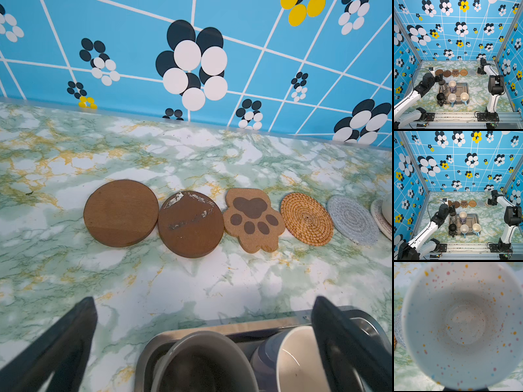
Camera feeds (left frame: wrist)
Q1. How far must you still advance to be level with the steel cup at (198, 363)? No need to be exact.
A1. Counting only the direction the gripper points, the steel cup at (198, 363) is ahead of the jaw tips by 8 centimetres.

